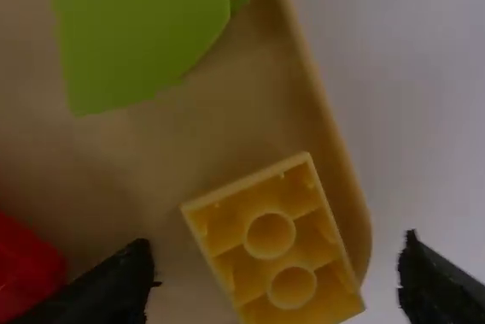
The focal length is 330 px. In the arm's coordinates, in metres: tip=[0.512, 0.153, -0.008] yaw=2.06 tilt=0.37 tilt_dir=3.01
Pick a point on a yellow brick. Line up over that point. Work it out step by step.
Yellow brick: pixel (292, 286)
Going straight down, the gripper lands at: (273, 258)
Gap right in the picture ~ 0.003 m
Gap up in the picture ~ -0.004 m
Picture right, in the arm's axes = (cos(yaw), sin(yaw)) = (cos(2.06), sin(2.06)) = (-0.470, 0.883)
Picture up, in the arm's axes = (-sin(yaw), cos(yaw)) = (-0.883, -0.470)
Move = gap right * picture right + gap up * picture up = 0.003 * (-0.470, 0.883) + (-0.004) * (-0.883, -0.470) = (0.002, 0.005) m
Target = tip + move = (0.512, 0.153) + (0.002, 0.005) = (0.514, 0.158) m
Length of the move = sqrt(0.002**2 + 0.005**2) = 0.005 m
Already lined up (within 0.02 m)? 0.005 < 0.02, so yes
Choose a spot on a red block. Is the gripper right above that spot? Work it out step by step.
Red block: pixel (21, 263)
Going straight down, the gripper lands at: (273, 258)
Gap right in the picture ~ -0.059 m
Gap up in the picture ~ 0.010 m
Picture right, in the arm's axes = (cos(yaw), sin(yaw)) = (cos(2.06), sin(2.06)) = (-0.470, 0.883)
Picture up, in the arm's axes = (-sin(yaw), cos(yaw)) = (-0.883, -0.470)
Move = gap right * picture right + gap up * picture up = -0.059 * (-0.470, 0.883) + 0.010 * (-0.883, -0.470) = (0.019, -0.057) m
Target = tip + move = (0.512, 0.153) + (0.019, -0.057) = (0.531, 0.096) m
Length of the move = sqrt(0.019**2 + (-0.057)**2) = 0.060 m
Lined up (within 0.02 m)? 0.060 >= 0.02, so no
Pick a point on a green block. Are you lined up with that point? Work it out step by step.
Green block: pixel (146, 14)
Going straight down, the gripper lands at: (273, 258)
Gap right in the picture ~ -0.027 m
Gap up in the picture ~ 0.061 m
Picture right, in the arm's axes = (cos(yaw), sin(yaw)) = (cos(2.06), sin(2.06)) = (-0.470, 0.883)
Picture up, in the arm's axes = (-sin(yaw), cos(yaw)) = (-0.883, -0.470)
Move = gap right * picture right + gap up * picture up = -0.027 * (-0.470, 0.883) + 0.061 * (-0.883, -0.470) = (-0.041, -0.053) m
Target = tip + move = (0.512, 0.153) + (-0.041, -0.053) = (0.471, 0.100) m
Length of the move = sqrt((-0.041)**2 + (-0.053)**2) = 0.067 m
Lined up (within 0.02 m)? 0.067 >= 0.02, so no
